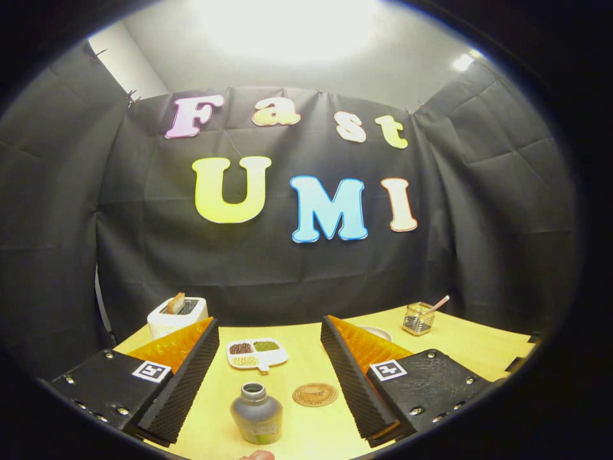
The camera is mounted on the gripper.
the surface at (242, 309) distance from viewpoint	70.2 cm
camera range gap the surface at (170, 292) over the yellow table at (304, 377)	28.3 cm
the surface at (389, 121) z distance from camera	106.5 cm
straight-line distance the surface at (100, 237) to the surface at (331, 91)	152.5 cm
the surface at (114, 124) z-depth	57.9 cm
